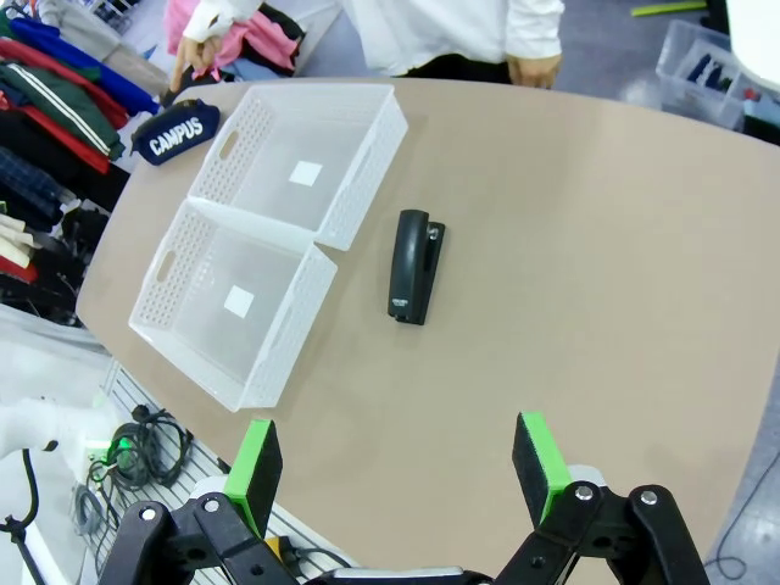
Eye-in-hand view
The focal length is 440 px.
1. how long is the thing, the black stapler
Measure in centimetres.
11.6 cm
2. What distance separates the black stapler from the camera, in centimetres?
44.8 cm
